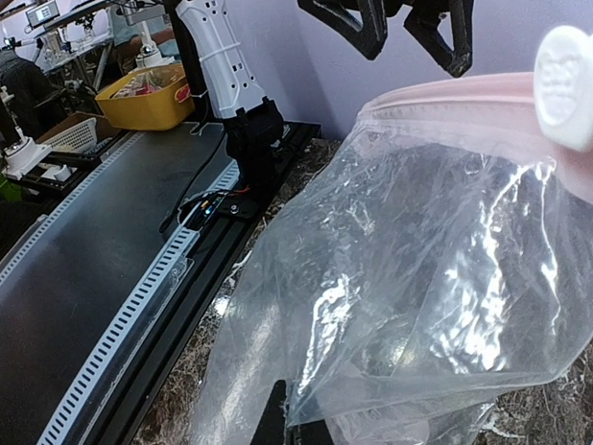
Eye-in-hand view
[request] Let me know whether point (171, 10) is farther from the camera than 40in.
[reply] Nope
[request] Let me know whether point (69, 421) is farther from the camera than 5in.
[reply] Yep
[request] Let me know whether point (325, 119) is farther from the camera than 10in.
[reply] Yep
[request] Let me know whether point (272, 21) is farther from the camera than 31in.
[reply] Nope
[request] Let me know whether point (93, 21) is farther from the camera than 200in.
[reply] Nope
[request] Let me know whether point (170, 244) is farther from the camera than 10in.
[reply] Yep
